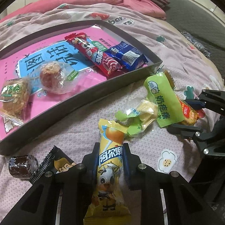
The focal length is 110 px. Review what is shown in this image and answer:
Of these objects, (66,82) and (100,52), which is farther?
(100,52)

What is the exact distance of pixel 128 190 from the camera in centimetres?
9.7

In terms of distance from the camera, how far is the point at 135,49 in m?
0.176

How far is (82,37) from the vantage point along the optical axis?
0.143m

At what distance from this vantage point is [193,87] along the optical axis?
0.184 m

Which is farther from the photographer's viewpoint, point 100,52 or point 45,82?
point 100,52

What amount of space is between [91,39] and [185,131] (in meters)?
0.262

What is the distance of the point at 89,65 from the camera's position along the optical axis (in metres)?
0.160

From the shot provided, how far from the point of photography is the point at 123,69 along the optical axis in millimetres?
167

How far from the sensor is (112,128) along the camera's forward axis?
0.113 metres

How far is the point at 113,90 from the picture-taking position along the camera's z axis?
0.472ft

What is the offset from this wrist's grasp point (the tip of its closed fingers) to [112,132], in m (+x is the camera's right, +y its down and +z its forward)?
(0.000, -0.021, -0.020)

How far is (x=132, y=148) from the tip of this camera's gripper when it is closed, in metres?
0.025

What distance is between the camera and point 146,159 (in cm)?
11.9

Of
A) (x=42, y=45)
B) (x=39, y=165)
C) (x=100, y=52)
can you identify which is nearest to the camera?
(x=39, y=165)

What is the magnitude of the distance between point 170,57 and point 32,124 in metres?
0.328

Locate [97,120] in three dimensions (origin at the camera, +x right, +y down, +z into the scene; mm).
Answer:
(-18, 10, 127)

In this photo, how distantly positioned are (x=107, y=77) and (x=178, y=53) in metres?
0.295

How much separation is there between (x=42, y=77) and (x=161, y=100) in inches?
5.99

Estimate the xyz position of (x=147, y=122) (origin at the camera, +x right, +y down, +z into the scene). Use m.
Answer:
(0.041, 0.011, 0.120)

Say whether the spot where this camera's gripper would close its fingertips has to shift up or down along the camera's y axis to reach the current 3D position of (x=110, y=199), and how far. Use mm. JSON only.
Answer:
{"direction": "down", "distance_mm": 23}

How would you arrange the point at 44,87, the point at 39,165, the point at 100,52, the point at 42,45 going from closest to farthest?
the point at 39,165 → the point at 44,87 → the point at 100,52 → the point at 42,45

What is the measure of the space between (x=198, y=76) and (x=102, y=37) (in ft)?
1.010

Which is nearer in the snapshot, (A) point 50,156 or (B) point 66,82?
(A) point 50,156

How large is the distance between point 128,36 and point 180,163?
276mm

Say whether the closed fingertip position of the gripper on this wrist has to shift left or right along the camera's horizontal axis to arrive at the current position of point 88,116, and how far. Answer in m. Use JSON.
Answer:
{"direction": "left", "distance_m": 0.029}

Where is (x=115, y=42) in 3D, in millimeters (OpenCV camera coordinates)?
(7, -167, 215)
